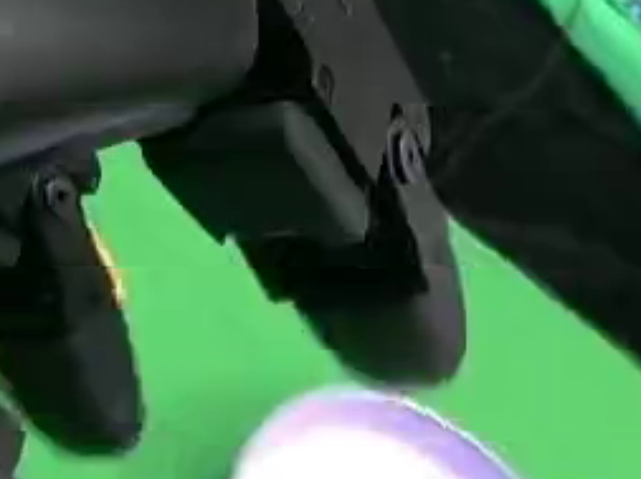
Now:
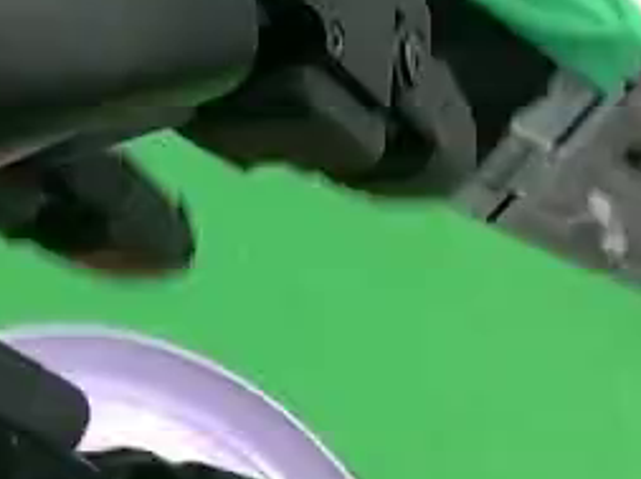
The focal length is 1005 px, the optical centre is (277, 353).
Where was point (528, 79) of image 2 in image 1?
out of view
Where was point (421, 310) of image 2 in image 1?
out of view
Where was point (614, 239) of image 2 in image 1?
out of view
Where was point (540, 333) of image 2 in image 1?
out of view
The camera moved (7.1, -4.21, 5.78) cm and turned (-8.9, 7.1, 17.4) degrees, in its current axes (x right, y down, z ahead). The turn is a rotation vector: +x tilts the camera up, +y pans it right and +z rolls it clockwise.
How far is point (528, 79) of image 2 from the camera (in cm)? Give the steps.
Match in image 1: out of view, so can't triangulate
Depth ~ 95.6 cm
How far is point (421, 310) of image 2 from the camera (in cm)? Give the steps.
Match in image 1: out of view, so can't triangulate
Depth ~ 53.9 cm
